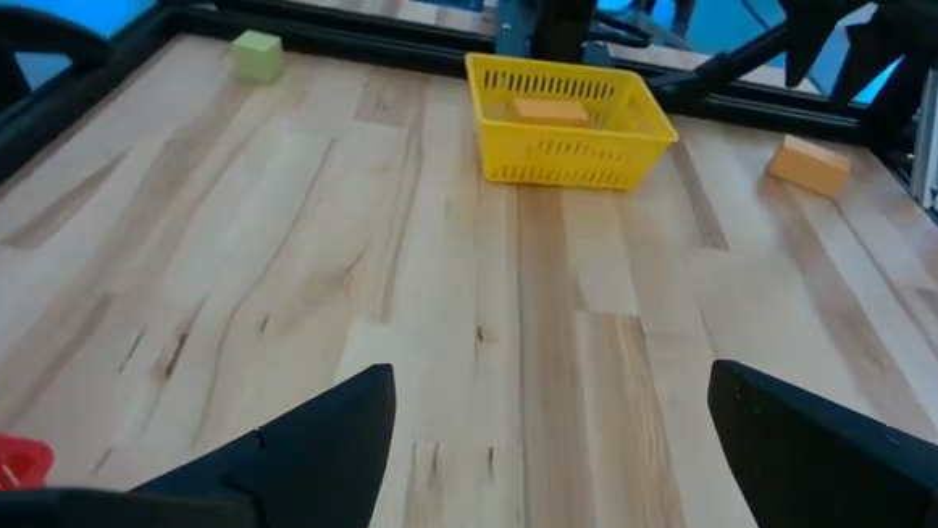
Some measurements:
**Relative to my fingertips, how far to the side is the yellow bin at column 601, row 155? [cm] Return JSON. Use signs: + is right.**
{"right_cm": 6}

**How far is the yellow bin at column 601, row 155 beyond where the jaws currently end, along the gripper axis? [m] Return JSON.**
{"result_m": 0.31}

